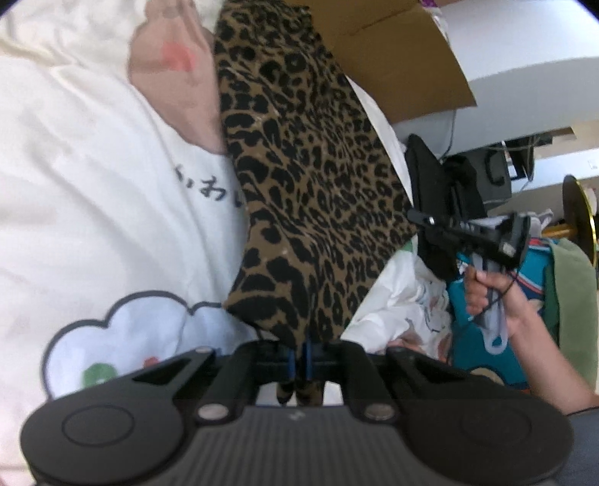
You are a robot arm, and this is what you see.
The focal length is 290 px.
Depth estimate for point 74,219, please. 0.112 meters
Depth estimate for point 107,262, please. 0.122 meters
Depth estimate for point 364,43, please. 0.337 meters
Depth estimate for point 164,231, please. 0.149 meters
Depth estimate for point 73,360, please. 0.095 meters
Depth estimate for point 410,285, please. 0.366 meters
